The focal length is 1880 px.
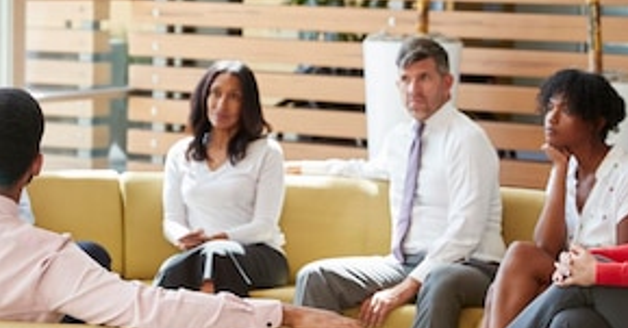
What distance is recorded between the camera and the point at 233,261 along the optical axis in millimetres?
6673

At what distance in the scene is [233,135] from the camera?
22.7ft

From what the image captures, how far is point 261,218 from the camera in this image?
6850mm

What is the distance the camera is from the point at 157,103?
1070 centimetres

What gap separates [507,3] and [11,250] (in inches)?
234

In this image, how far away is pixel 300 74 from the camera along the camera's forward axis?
405 inches

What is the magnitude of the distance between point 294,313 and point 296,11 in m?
6.24

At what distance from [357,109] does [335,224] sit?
3392mm

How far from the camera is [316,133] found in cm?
1022

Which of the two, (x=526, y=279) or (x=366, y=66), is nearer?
(x=526, y=279)

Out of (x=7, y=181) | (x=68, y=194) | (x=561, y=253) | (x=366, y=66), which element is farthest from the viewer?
(x=366, y=66)

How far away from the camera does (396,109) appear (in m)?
8.95

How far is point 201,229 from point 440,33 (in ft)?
10.3

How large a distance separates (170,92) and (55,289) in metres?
6.66

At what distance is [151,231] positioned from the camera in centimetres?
715

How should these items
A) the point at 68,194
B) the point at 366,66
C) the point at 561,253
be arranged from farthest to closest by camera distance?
the point at 366,66 > the point at 68,194 > the point at 561,253

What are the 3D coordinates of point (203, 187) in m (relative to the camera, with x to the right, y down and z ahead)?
(-0.41, 0.09, 6.93)

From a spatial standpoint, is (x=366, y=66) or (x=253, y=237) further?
(x=366, y=66)

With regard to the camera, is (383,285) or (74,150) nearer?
(383,285)

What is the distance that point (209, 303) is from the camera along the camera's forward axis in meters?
4.03

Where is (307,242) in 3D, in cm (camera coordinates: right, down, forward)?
(-2, 29, 707)

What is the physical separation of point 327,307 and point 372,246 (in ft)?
1.78

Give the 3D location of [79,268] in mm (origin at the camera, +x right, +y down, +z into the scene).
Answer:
(-516, 229, 4108)
